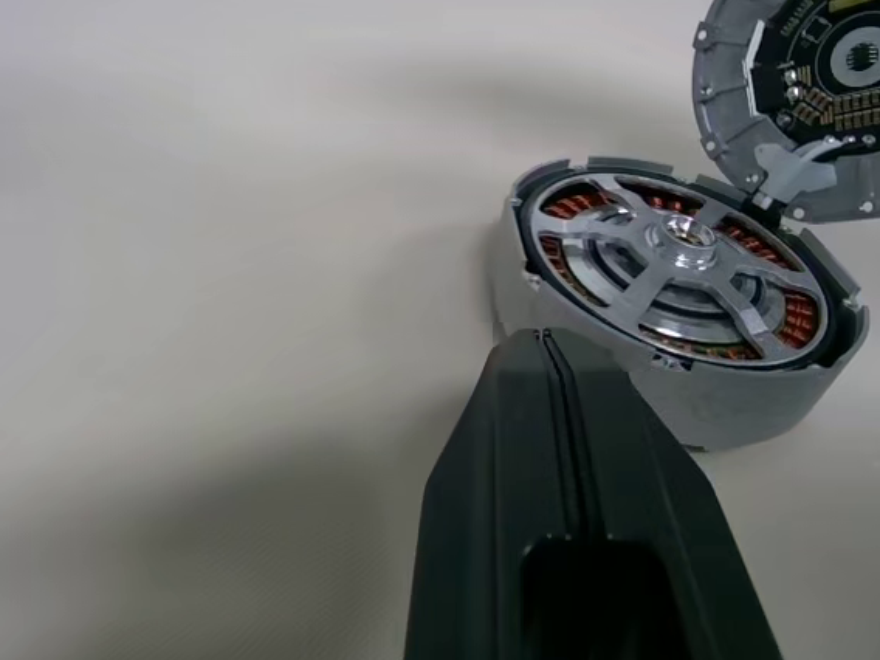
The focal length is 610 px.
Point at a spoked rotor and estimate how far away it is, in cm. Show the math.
Pixel: (677, 257)
Edge pixels: (537, 199), (819, 340)
Size in the image = sqrt((819 - 537)^2 + (340 - 199)^2) = 315 px
Physical size ≈ 7.8 cm
Distance = focal length * physical size / size in the image = 610 * 7.8 / 315 = 15.1 cm
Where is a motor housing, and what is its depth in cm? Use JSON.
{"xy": [725, 391], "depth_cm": 13.0}
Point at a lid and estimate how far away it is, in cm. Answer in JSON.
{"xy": [857, 72], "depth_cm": 15.3}
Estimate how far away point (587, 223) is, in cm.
16.0
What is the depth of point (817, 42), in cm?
15.7
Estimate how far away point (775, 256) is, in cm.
16.6
